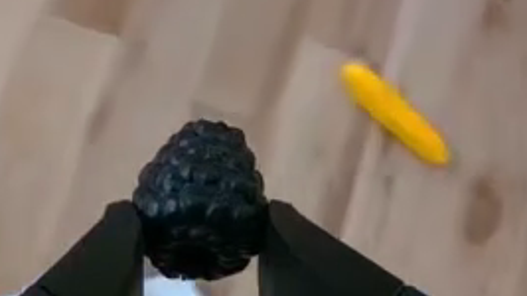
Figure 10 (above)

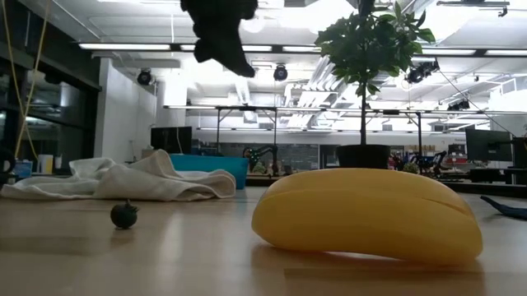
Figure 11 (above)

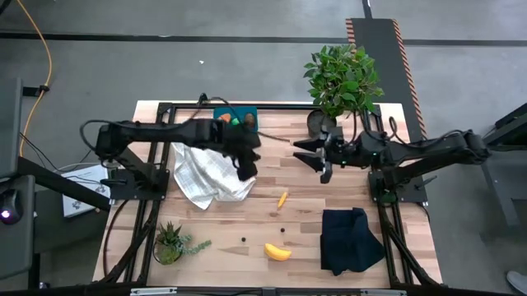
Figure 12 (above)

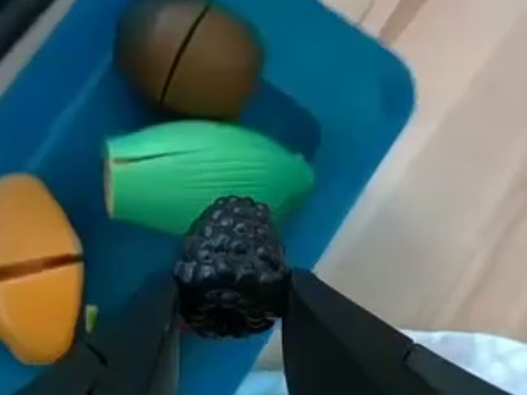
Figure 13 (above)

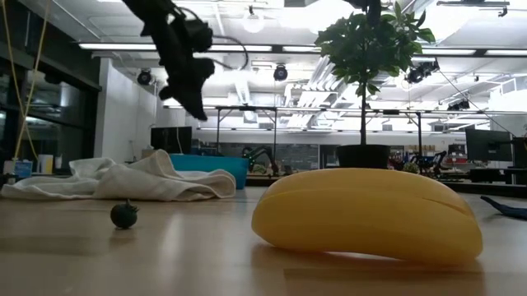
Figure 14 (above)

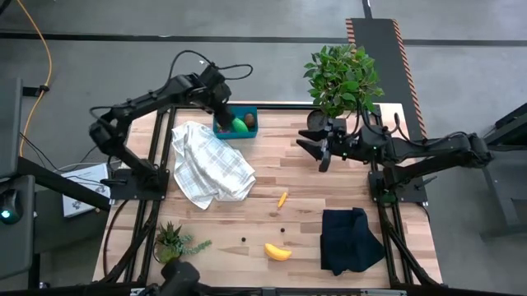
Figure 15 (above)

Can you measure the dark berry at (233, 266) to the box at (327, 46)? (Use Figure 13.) My estimate is 16.0 centimeters.
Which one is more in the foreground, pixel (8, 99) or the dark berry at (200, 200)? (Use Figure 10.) The dark berry at (200, 200) is closer to the camera.
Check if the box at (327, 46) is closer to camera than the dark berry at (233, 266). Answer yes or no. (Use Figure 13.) no
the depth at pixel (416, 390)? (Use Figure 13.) 6.6 centimeters from the camera.
